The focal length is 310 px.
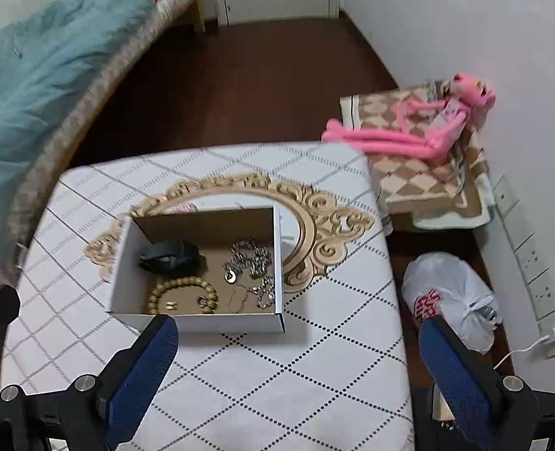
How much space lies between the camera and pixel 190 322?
283mm

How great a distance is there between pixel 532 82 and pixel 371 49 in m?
1.28

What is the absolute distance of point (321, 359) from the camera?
30.0 centimetres

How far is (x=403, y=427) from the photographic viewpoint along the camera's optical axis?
0.25 m

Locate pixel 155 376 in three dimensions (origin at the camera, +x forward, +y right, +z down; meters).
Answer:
(0.088, -0.041, 0.050)

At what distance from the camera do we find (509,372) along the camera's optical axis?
54.7cm

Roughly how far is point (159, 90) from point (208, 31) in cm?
90.3

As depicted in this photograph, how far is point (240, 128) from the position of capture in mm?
1218

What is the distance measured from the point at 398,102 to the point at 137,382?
3.197ft

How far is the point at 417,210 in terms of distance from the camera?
67.2 cm

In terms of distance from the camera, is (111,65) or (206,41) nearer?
(111,65)

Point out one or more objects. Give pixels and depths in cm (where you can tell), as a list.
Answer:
- box [201, 322]: 28.6 cm
- bead bracelet [183, 296]

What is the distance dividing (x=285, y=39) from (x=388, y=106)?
4.127ft

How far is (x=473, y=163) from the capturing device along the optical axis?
680mm

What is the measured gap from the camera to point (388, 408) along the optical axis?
10.29 inches

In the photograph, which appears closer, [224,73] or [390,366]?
[390,366]

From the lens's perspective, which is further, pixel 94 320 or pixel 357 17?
pixel 357 17

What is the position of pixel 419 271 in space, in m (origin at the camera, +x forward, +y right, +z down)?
(0.708, 0.354, 0.116)
